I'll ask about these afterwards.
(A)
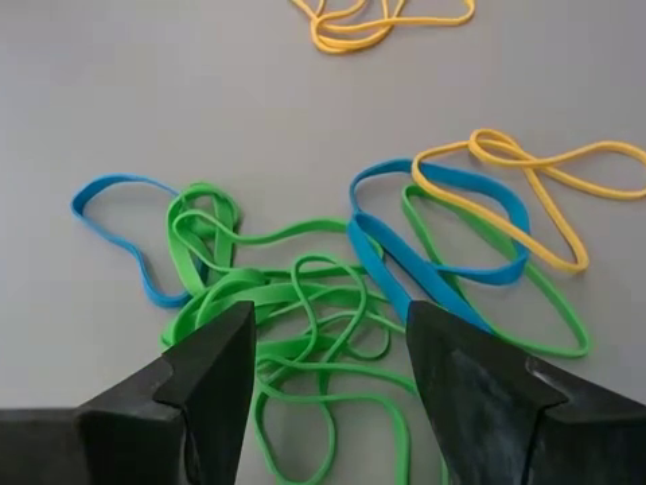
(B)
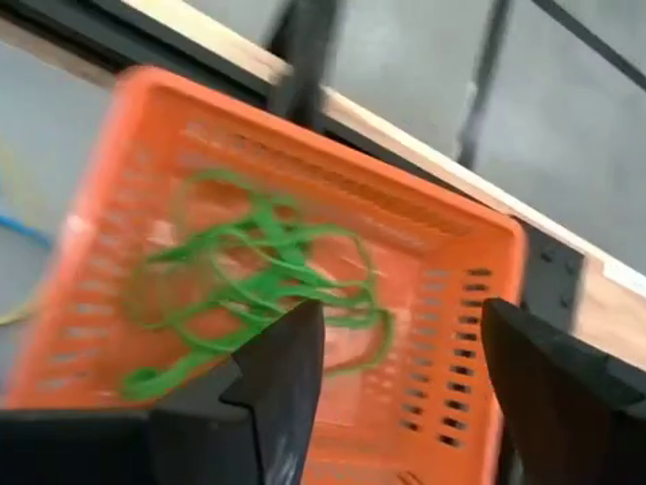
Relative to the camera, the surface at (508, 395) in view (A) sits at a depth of 2.6 inches.
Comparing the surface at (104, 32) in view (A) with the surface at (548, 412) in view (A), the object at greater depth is the surface at (104, 32) in view (A).
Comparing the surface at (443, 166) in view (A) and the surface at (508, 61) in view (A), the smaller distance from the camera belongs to the surface at (443, 166) in view (A).
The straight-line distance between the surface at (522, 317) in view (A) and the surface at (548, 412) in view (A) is 3.8 inches.
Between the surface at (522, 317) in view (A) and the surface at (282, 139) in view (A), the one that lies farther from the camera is the surface at (282, 139) in view (A).
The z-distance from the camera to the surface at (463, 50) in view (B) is 54.4 inches.
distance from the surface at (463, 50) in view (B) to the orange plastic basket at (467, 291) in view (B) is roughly 55.7 inches
